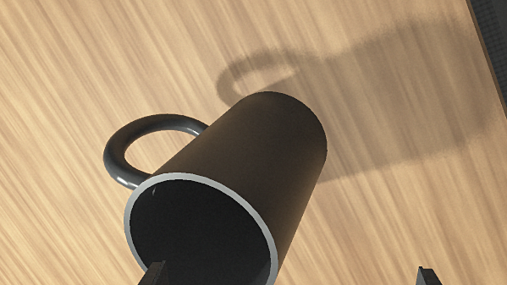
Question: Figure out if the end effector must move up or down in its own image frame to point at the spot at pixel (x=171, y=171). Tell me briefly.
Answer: Head up to aim at the spot at pixel (x=171, y=171).

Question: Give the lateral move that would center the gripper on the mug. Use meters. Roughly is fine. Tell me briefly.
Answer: Just about 0.05 m left.

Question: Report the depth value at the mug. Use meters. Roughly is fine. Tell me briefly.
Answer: Depth: 0.23 m.

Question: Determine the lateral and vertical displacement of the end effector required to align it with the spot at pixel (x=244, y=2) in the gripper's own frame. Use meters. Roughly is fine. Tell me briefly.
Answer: Move 0.03 m left and 0.08 m up.

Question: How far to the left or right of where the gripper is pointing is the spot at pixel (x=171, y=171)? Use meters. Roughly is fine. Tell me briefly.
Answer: 0.05 m left, roughly.

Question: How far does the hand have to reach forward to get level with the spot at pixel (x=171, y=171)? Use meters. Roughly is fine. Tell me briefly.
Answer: About 0.03 m along the axis.

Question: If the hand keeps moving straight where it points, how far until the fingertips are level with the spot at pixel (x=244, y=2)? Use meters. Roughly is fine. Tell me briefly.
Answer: Approx. 0.14 m.

